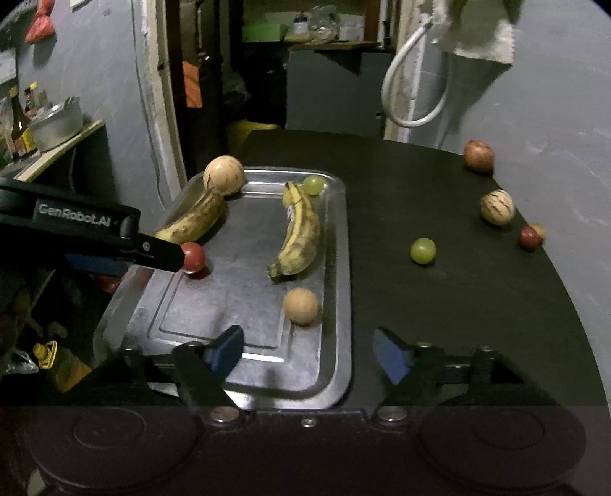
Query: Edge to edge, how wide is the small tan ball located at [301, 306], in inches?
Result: ~1.2 in
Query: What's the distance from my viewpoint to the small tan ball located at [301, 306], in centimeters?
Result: ~21.2 cm
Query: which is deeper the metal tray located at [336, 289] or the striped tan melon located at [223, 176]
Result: the striped tan melon
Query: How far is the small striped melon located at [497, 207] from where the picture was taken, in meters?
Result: ~0.312 m
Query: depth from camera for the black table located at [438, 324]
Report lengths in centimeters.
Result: ~23.1 cm
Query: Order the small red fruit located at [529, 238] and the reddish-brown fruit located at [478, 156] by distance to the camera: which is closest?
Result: the small red fruit
